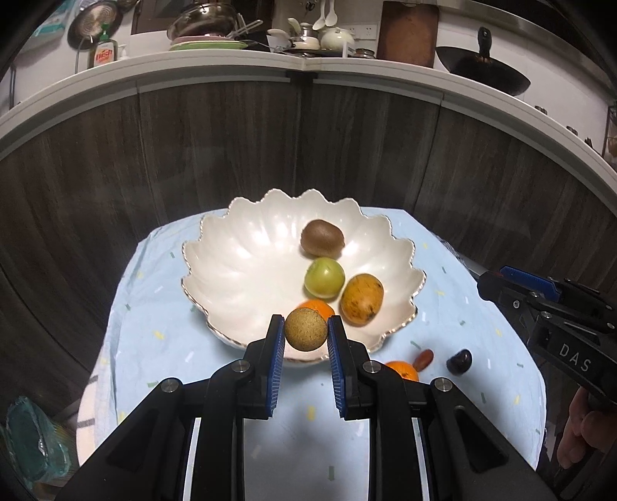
Tell me which of the small round tan fruit near (305,326) and the scalloped white bowl is more distant from the lens. the scalloped white bowl
narrower than 10 centimetres, the kiwi near (322,239)? yes
Between the scalloped white bowl near (247,263) and the kiwi near (322,239), what's the distance? around 10.9 centimetres
